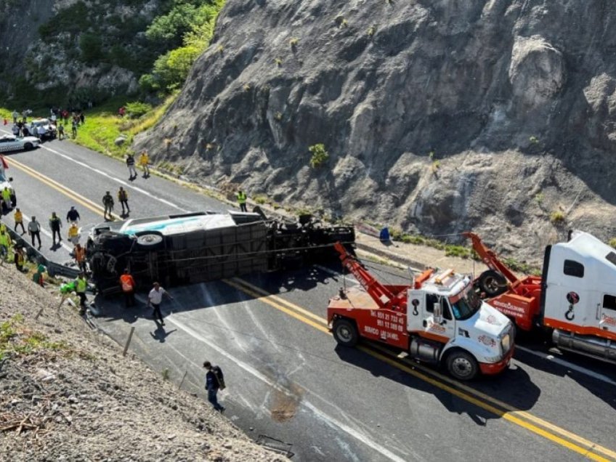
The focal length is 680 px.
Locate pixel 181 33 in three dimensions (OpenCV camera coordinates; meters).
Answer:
(-9.93, -15.60, 53.28)

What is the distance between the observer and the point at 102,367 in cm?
1448

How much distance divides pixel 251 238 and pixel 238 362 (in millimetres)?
6242

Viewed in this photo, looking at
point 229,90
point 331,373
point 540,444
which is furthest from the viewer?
point 229,90

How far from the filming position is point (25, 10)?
208 ft

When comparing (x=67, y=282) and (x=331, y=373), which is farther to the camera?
(x=67, y=282)

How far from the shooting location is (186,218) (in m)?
24.5

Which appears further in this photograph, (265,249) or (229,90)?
(229,90)

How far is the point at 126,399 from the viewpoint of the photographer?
13.4 m

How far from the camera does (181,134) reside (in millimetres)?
37781

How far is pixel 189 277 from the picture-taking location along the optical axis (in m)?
23.0

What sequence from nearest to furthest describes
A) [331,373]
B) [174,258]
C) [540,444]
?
[540,444] < [331,373] < [174,258]

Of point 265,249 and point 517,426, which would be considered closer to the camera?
point 517,426

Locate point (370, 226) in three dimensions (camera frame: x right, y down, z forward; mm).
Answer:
(2534, -190, 27250)

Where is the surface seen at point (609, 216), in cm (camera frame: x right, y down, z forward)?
(1045, -49, 2345)

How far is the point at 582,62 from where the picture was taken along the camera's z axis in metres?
26.9

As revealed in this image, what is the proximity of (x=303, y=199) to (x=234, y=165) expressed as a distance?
211 inches

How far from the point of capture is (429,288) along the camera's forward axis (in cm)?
1703

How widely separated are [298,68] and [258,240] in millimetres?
13730

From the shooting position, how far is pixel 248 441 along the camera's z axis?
1407 cm

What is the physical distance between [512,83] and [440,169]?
466cm

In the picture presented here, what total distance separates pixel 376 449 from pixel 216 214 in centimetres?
1259

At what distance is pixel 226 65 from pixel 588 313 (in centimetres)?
2703
